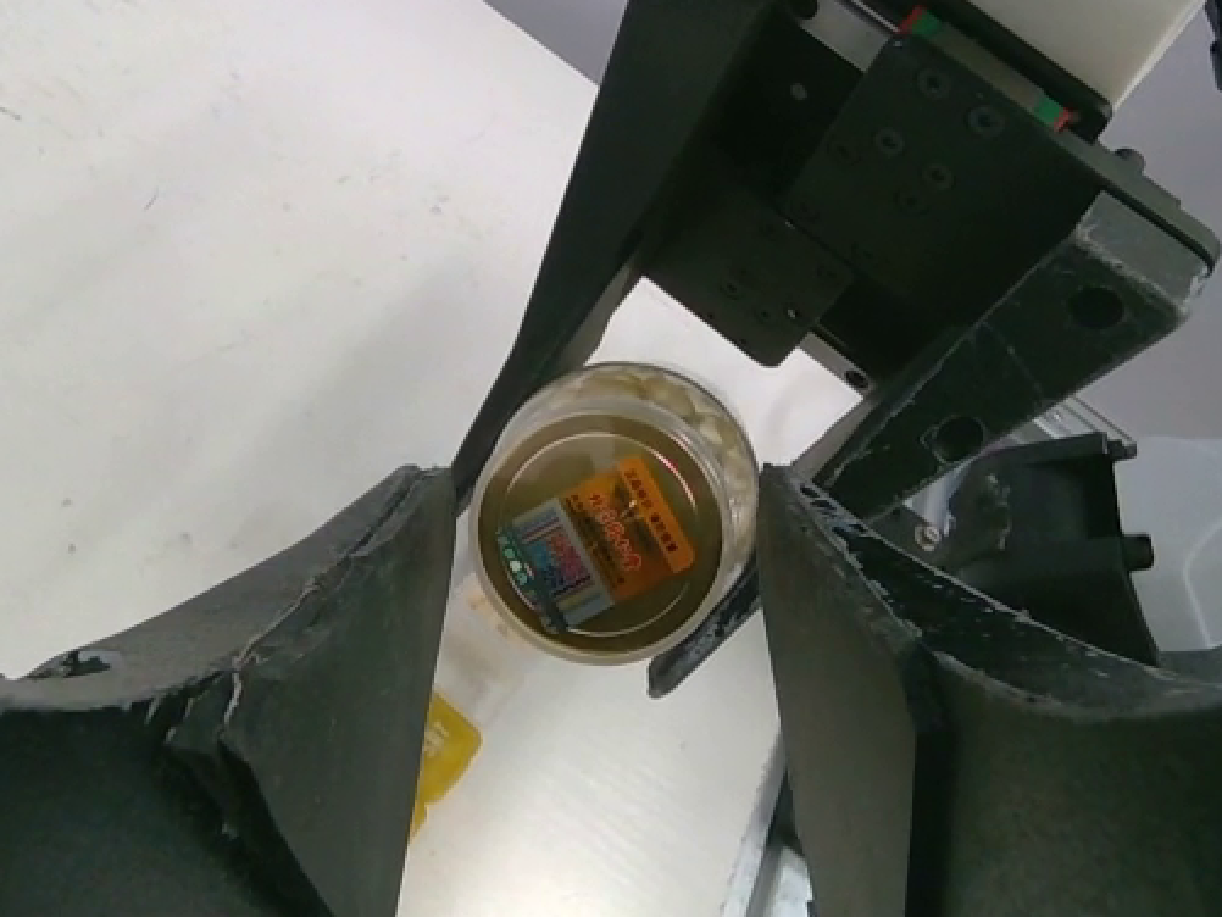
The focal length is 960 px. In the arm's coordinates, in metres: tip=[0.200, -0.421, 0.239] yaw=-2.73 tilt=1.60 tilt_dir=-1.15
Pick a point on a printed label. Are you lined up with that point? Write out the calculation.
Printed label: at (596, 545)
Going straight down, the gripper lands at: (601, 486)
Offset right in the image: about -0.002 m
Offset up in the image: about -0.011 m
Image right, in the arm's axes = (cos(yaw), sin(yaw)) = (cos(-2.73), sin(-2.73)) = (-0.916, -0.400)
Image up, in the arm's axes = (-sin(yaw), cos(yaw)) = (0.400, -0.916)
Move = offset right * image right + offset up * image up = -0.002 * (-0.916, -0.400) + (-0.011) * (0.400, -0.916) = (-0.003, 0.011) m
Target = tip + move = (0.200, -0.421) + (-0.003, 0.011) = (0.197, -0.410) m
Distance to move = sqrt((-0.003)^2 + 0.011^2) = 0.011 m
Lined up (within 0.02 m)? 0.011 < 0.02, so yes
